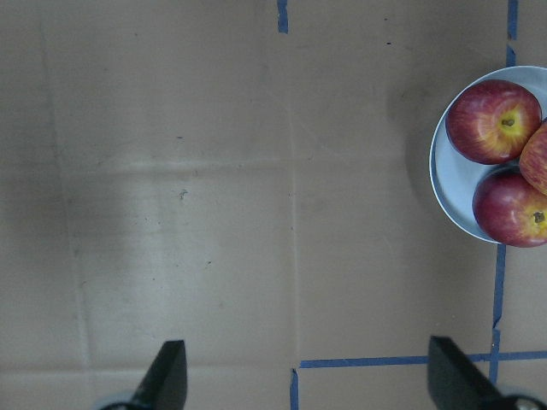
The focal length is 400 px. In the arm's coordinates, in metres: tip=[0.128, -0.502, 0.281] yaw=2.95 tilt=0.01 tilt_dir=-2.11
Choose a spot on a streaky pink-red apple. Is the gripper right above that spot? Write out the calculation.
Streaky pink-red apple: pixel (494, 117)
Going straight down, the gripper lands at: (287, 233)
Error right in the picture ≈ 0.182 m
Error up in the picture ≈ 0.113 m
Picture right, in the arm's axes = (cos(yaw), sin(yaw)) = (cos(2.95), sin(2.95)) = (-0.982, 0.190)
Picture up, in the arm's axes = (-sin(yaw), cos(yaw)) = (-0.190, -0.982)
Move = error right × picture right + error up × picture up = 0.182 × (-0.982, 0.190) + 0.113 × (-0.190, -0.982) = (-0.200, -0.076) m
New position = tip + move = (0.128, -0.502) + (-0.200, -0.076) = (-0.072, -0.578) m
Distance to move = √((-0.200)² + (-0.076)²) = 0.214 m
Lined up (within 0.02 m)? 0.214 ≥ 0.02, so no
